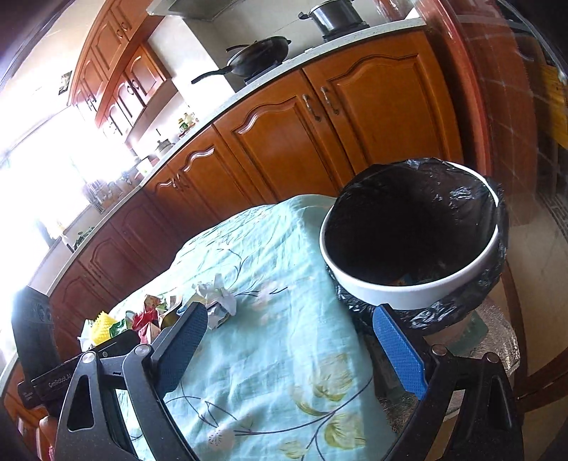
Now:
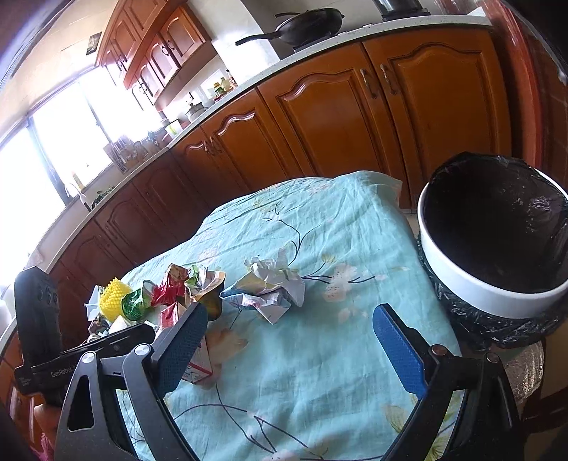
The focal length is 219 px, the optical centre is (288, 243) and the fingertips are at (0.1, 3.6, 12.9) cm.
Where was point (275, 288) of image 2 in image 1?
[213, 303]
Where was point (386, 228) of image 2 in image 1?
[303, 246]
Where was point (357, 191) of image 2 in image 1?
[287, 216]
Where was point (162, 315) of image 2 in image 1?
[139, 334]
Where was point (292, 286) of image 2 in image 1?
[225, 301]
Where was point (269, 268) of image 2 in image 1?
[208, 288]
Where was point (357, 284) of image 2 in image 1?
[275, 295]
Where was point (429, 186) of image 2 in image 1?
[336, 205]
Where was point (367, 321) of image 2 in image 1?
[281, 322]
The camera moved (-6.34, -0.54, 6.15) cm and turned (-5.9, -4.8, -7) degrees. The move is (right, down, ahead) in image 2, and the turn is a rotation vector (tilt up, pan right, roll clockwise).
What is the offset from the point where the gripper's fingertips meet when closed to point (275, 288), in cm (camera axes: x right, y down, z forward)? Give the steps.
Match in image 1: (213, 303)
Lens distortion: too large to triangulate
Estimated depth ≈ 19.5 cm
Right of the camera = (x - centre x) · depth / focal length = (275 - 288) · 19.5 / 219 = -1.2 cm
Down from the camera = (y - centre y) · depth / focal length = (288 - 243) · 19.5 / 219 = 4.0 cm
From the fingertips = (right, down, depth) - fingertips = (-1.2, 4.0, 19.5) - (0.1, 3.6, 12.9) = (-1.3, 0.4, 6.6) cm
Is that point where the fingertips would close? no
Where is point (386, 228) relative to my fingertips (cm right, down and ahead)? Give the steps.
Match in image 1: (303, 246)
Lens distortion: too large to triangulate
Estimated depth ≈ 22.6 cm
Right of the camera ≈ 10.9 cm
Down from the camera ≈ -1.7 cm
From the fingertips = (right, down, depth) - fingertips = (10.9, -1.7, 22.6) - (0.1, 3.6, 12.9) = (10.8, -5.3, 9.7) cm
Is that point where the fingertips would close? no
